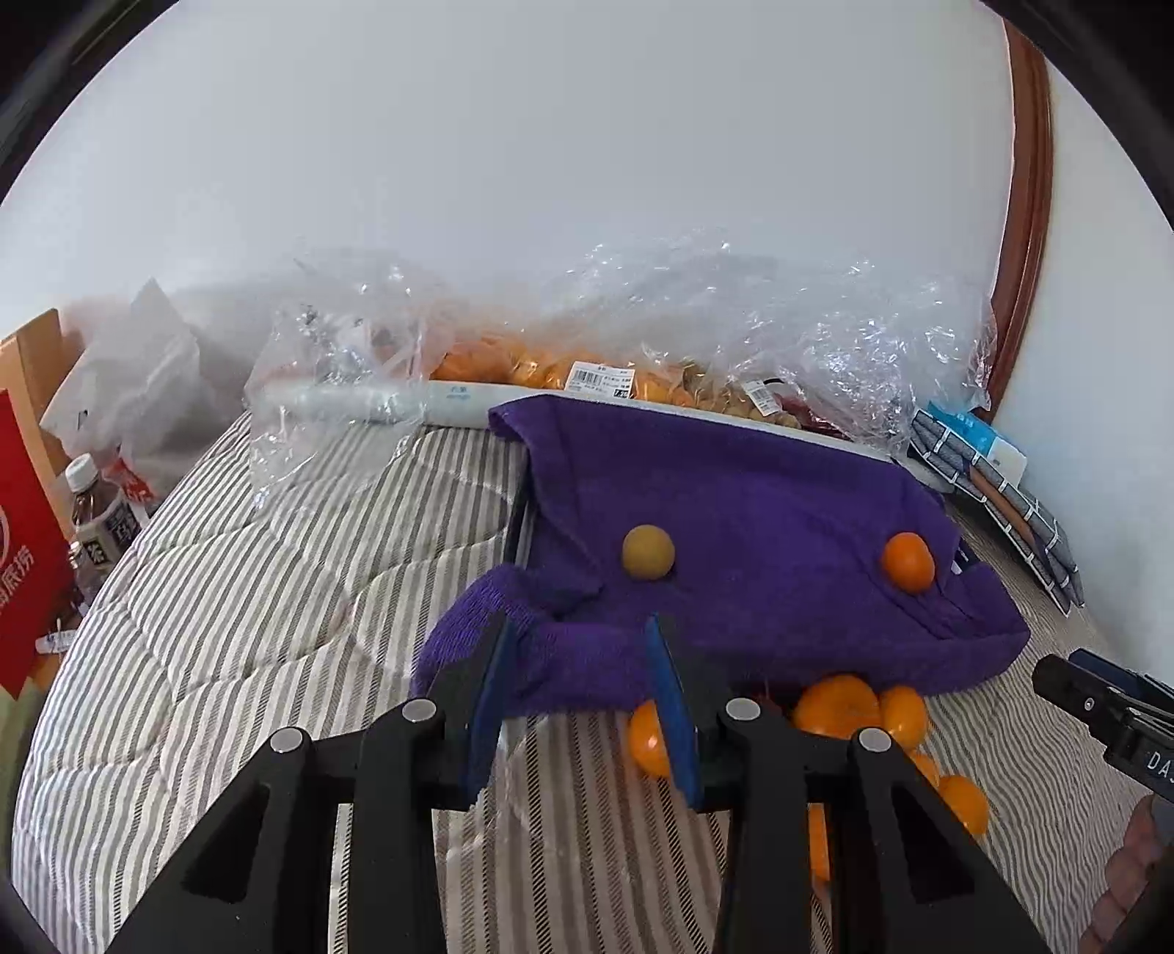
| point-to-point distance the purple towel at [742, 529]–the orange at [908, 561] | 0.114 m |
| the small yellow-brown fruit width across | 0.027 m |
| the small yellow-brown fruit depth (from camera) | 0.214 m |
